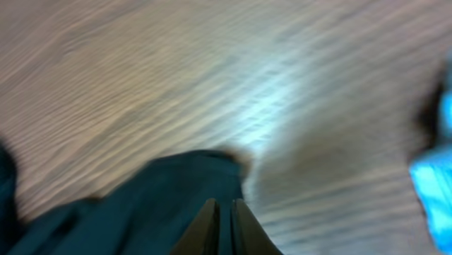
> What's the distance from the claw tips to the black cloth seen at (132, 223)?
approximately 5.8 in
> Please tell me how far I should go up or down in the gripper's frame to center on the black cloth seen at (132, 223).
down: 3.6 in
